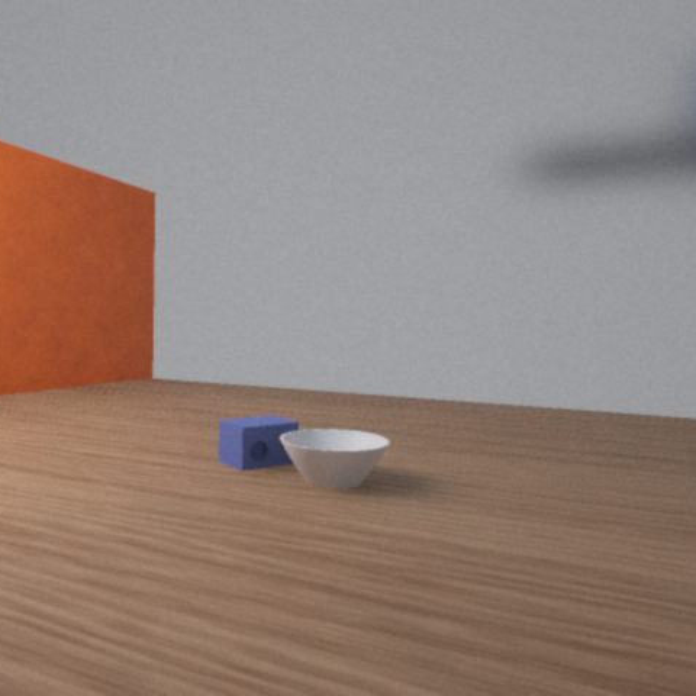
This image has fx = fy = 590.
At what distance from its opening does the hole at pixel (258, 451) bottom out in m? 0.01
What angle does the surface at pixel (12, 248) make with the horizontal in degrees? 90
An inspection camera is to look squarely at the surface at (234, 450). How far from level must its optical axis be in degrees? 0
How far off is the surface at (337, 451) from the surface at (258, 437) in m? 0.11
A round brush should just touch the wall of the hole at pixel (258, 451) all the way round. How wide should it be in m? 0.02
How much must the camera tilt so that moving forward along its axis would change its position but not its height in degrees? 2
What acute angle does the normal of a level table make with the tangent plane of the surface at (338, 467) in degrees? 33
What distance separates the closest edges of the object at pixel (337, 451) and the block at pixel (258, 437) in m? 0.02
